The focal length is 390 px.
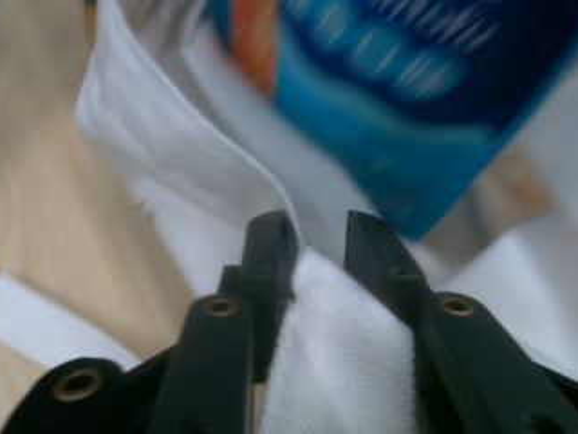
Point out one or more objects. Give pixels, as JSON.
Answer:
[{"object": "blue snack bag", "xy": [409, 93]}]

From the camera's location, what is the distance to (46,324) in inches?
6.36

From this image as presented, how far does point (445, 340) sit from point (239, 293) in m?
0.038

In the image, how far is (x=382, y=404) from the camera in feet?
0.227

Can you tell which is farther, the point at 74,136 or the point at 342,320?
the point at 74,136

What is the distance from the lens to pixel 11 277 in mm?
167

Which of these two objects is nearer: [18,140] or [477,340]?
[477,340]

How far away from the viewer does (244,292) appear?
0.076 meters

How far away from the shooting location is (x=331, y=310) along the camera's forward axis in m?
0.078

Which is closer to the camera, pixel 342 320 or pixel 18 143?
pixel 342 320

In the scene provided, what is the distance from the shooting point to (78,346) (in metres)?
0.160

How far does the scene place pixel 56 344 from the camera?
0.159 meters

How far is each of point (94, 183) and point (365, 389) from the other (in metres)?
0.167

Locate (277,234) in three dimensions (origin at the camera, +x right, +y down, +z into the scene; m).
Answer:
(-0.003, 0.004, 0.093)

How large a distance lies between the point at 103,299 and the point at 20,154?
88 mm

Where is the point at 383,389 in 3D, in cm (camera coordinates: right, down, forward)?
(1.7, 3.1, 7.0)

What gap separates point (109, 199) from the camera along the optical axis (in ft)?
0.610

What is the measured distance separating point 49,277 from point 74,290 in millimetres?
13
